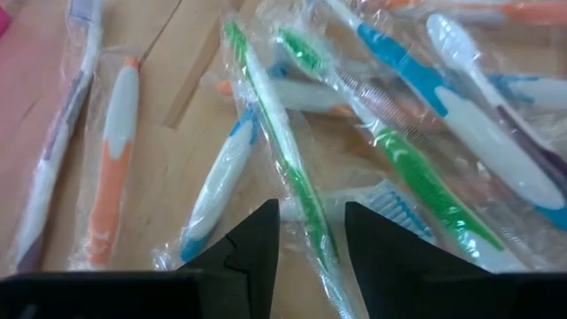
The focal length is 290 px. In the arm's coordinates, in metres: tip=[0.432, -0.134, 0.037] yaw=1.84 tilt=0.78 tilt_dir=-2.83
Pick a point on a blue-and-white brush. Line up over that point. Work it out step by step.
Blue-and-white brush: pixel (217, 190)
Spot straight below the gripper: (311, 217)
Offset right in the picture ≈ -0.041 m
Offset up in the picture ≈ 0.013 m
Picture right, in the arm's axes = (cos(yaw), sin(yaw)) = (cos(1.84), sin(1.84)) = (-0.266, 0.964)
Picture up, in the arm's axes = (-sin(yaw), cos(yaw)) = (-0.964, -0.266)
Move = offset right × picture right + offset up × picture up = -0.041 × (-0.266, 0.964) + 0.013 × (-0.964, -0.266) = (-0.002, -0.043) m
Target = tip + move = (0.432, -0.134) + (-0.002, -0.043) = (0.430, -0.177) m
Distance to move = √((-0.002)² + (-0.043)²) = 0.043 m
Lined up to begin with (within 0.02 m)? 0.043 ≥ 0.02, so no
